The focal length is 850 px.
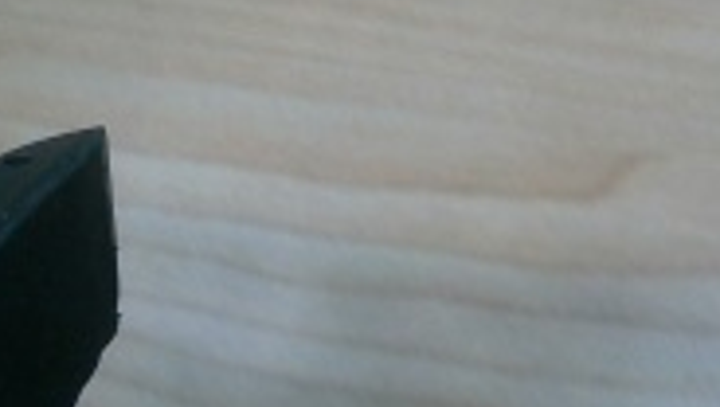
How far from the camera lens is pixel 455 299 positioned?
144 mm

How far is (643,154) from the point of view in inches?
6.26

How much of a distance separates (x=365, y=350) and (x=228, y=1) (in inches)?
3.44

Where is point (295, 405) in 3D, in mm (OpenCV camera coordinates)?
(-10, 31, 135)

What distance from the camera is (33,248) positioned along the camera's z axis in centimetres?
7.7

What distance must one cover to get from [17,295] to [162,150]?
0.09 m

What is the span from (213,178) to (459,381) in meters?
0.06

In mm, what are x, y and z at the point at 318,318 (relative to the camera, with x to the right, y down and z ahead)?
(-7, 19, 143)

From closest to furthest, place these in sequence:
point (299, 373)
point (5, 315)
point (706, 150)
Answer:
point (5, 315)
point (299, 373)
point (706, 150)

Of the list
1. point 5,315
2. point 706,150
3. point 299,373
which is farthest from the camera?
point 706,150

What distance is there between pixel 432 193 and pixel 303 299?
31 millimetres

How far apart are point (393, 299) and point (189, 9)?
8.3cm

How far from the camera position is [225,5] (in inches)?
7.28

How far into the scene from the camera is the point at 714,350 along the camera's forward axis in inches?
5.42

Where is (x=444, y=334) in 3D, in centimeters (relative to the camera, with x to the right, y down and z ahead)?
(1.4, 2.1, 14.1)

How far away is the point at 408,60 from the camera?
6.84 inches

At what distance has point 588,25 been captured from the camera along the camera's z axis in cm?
17.8

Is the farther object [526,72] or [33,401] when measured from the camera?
[526,72]

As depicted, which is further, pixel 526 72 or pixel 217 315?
pixel 526 72

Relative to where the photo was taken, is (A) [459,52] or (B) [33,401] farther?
(A) [459,52]

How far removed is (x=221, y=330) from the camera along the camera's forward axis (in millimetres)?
142

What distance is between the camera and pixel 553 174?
157 millimetres
